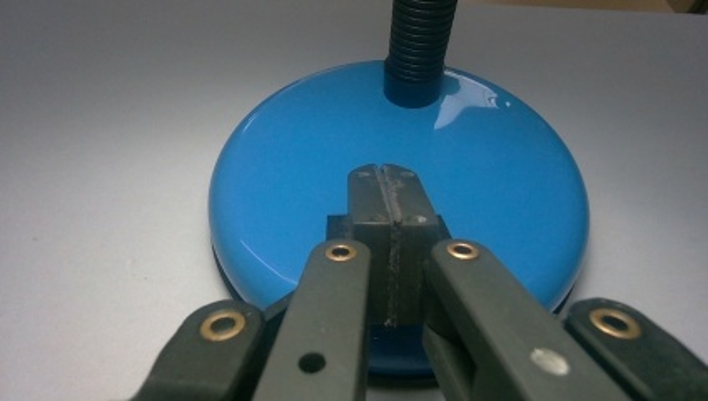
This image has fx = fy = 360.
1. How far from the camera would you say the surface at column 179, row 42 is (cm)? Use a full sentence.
The surface at column 179, row 42 sits 23.3 centimetres from the camera.
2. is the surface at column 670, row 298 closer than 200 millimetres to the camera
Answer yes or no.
yes
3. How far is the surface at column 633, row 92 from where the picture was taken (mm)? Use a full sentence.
From the viewpoint of this photo, the surface at column 633, row 92 is 198 millimetres away.
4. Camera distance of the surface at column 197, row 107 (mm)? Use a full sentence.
Seen from the camera, the surface at column 197, row 107 lies at a depth of 191 millimetres.
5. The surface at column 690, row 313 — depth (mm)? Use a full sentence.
From the viewpoint of this photo, the surface at column 690, row 313 is 122 millimetres away.
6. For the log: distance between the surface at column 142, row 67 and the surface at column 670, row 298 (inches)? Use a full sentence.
The vector from the surface at column 142, row 67 to the surface at column 670, row 298 has a length of 10.9 inches.
